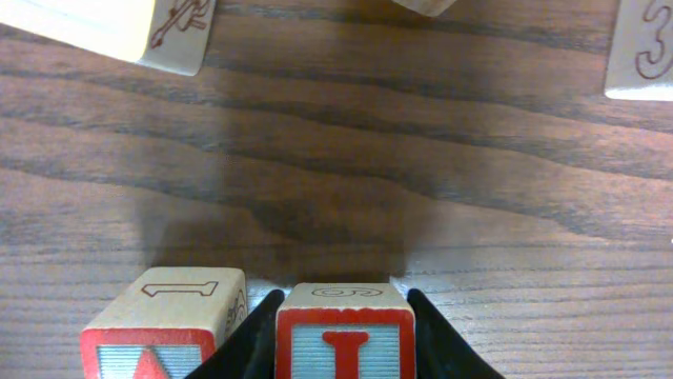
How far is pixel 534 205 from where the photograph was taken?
103 millimetres

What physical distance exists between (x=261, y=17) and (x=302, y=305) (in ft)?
0.236

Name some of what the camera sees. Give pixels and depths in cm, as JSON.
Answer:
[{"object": "arrow block", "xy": [138, 31], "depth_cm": 6.0}]

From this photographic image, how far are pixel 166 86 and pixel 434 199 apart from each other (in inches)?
3.18

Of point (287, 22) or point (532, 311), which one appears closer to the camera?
point (287, 22)

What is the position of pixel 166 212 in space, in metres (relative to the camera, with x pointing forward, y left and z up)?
(0.098, 0.050, -0.006)

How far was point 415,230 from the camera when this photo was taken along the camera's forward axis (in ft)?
0.337

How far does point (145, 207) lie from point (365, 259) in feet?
0.216

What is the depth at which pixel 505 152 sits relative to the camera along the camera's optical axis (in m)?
0.099

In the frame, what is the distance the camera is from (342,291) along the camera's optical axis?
9.3cm

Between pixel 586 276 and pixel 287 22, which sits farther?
pixel 586 276

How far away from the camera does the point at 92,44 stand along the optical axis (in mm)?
61

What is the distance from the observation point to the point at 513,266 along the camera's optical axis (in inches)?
4.23

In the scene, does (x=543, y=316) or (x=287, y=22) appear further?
(x=543, y=316)

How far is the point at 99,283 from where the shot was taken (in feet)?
0.334

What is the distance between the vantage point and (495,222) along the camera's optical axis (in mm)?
104

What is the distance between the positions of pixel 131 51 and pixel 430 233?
86 mm

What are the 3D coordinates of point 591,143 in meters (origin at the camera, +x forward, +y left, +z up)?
(0.100, -0.074, 0.014)
